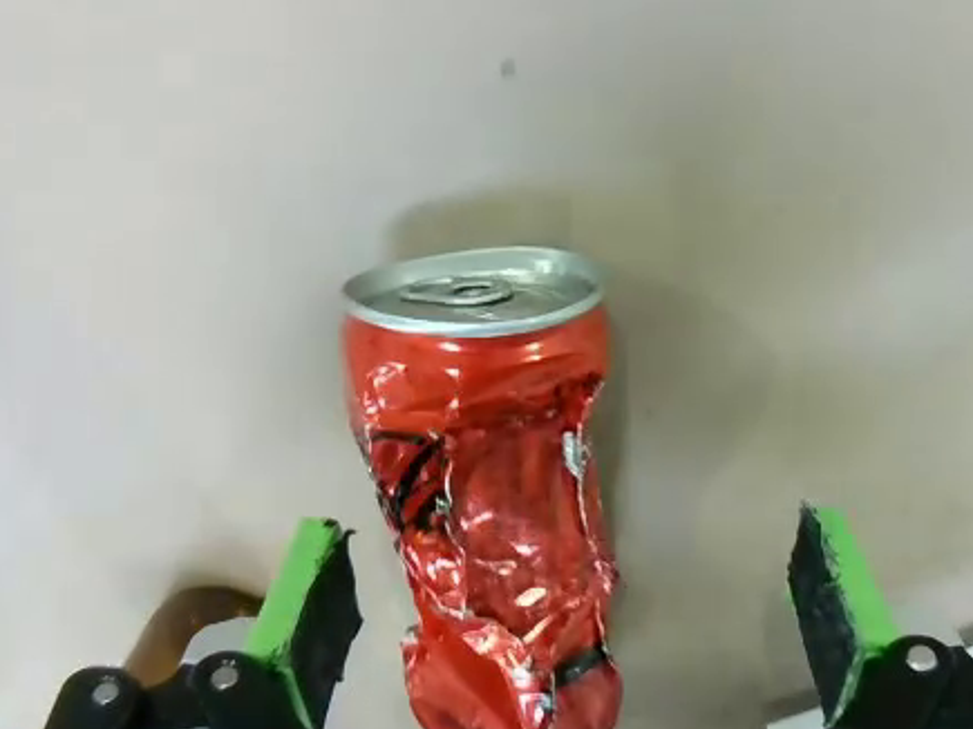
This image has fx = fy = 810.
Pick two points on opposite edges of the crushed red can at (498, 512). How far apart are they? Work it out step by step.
Physical size ≈ 4.6 cm
Edge pixels: (386, 516), (601, 510)
Size in the image = sqrt((601 - 386)^2 + (516 - 510)^2) = 215 px
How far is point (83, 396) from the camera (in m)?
0.201
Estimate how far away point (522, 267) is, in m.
0.169
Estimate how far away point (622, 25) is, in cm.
16.5
